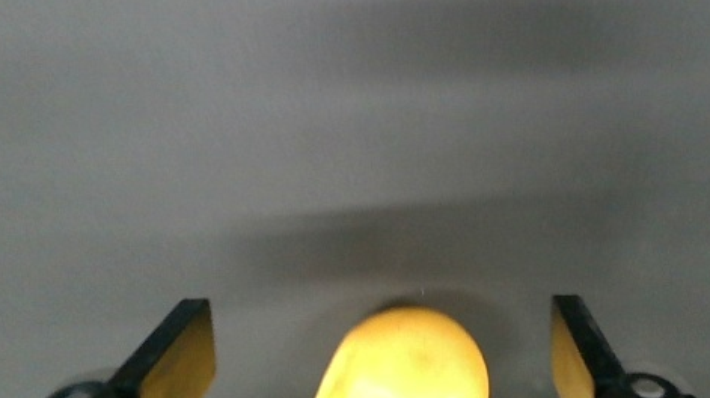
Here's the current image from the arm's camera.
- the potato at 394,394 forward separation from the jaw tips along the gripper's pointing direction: 39 mm
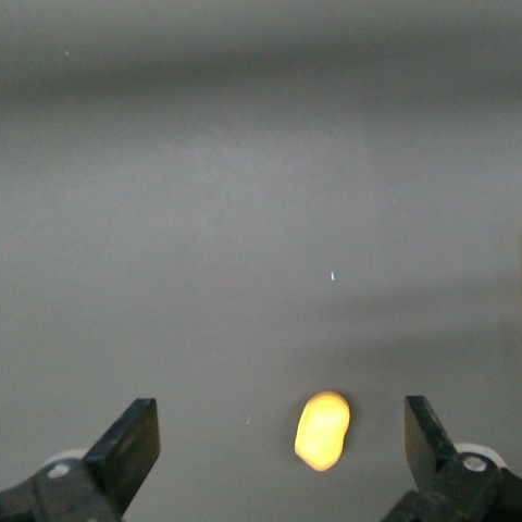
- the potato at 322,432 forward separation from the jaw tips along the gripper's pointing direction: 329 mm
